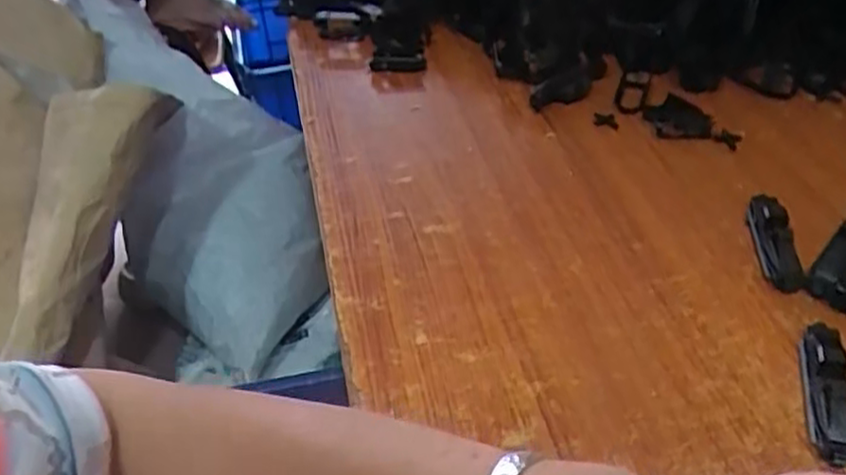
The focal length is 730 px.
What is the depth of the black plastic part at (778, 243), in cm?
42.7
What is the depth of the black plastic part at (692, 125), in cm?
53.3
